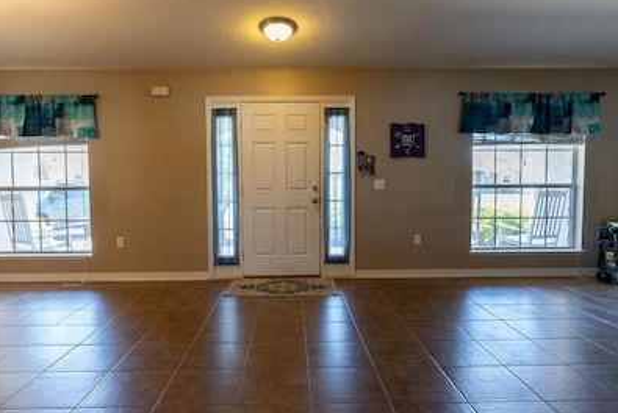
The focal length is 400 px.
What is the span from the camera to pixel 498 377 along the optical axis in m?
2.31

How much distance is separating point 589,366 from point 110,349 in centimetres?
296

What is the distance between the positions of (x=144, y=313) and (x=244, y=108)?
238cm

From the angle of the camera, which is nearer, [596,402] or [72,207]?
[596,402]

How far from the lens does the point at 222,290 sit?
4136mm

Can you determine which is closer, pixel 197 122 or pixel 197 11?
pixel 197 11

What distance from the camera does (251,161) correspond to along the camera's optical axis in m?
4.55

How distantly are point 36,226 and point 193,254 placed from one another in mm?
1839

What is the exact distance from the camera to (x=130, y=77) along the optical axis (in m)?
4.40

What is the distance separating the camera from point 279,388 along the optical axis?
2.17 metres

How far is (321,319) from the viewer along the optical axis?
3256 millimetres

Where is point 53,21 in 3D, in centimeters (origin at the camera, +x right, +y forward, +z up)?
(-218, 333, 158)

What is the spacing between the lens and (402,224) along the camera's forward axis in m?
4.69

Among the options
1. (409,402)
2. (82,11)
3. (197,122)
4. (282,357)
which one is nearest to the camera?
(409,402)

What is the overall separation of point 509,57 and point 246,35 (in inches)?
108

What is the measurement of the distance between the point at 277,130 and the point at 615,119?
3846 millimetres

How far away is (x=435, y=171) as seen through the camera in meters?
4.67

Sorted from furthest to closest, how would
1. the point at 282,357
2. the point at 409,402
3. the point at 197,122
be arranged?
the point at 197,122 > the point at 282,357 > the point at 409,402

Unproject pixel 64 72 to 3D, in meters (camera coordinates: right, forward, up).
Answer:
(-2.72, 4.35, 1.49)

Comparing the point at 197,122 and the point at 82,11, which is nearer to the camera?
the point at 82,11

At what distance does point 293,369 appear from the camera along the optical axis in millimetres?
2383

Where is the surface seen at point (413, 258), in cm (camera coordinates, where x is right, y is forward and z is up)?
(119, 472, -60)

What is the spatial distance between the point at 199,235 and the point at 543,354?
11.1ft
